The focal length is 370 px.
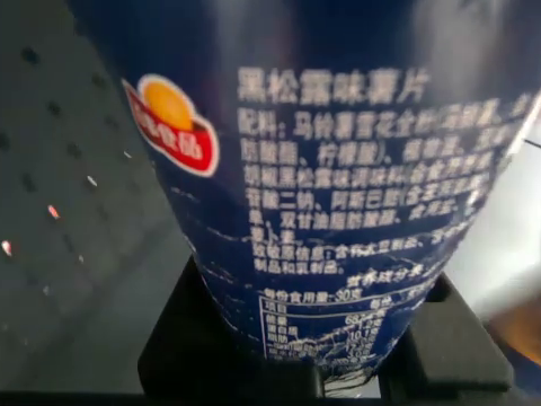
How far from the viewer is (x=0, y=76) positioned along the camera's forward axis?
0.132m

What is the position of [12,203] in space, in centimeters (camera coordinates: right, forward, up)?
(-11.1, 16.0, 0.0)

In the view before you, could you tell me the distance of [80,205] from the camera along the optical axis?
19.9 cm

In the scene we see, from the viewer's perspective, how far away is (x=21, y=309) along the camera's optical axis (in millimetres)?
193

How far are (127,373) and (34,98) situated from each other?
166mm

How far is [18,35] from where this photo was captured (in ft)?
0.429

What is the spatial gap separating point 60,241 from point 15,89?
0.287ft

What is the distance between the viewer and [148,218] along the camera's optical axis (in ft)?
0.878

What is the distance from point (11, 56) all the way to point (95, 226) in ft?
0.356

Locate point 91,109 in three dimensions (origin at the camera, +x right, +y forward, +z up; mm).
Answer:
(-84, 176, 44)

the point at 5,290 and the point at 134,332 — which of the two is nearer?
the point at 5,290

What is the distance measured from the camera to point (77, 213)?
0.655 ft

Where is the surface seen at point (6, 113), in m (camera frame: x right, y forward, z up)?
(-0.099, 0.139, 0.034)

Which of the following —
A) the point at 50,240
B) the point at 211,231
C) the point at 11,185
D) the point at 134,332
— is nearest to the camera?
the point at 211,231

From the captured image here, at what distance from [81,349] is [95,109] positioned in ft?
0.492

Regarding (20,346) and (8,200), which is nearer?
(8,200)

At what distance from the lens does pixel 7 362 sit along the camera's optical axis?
200 mm

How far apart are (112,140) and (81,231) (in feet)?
0.182

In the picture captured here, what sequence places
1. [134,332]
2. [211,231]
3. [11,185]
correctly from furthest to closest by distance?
[134,332] > [11,185] > [211,231]

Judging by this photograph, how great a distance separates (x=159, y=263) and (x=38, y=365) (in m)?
0.095

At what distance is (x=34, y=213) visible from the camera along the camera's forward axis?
6.80 inches

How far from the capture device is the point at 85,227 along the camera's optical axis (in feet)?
0.689

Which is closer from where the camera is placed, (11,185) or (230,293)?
(230,293)
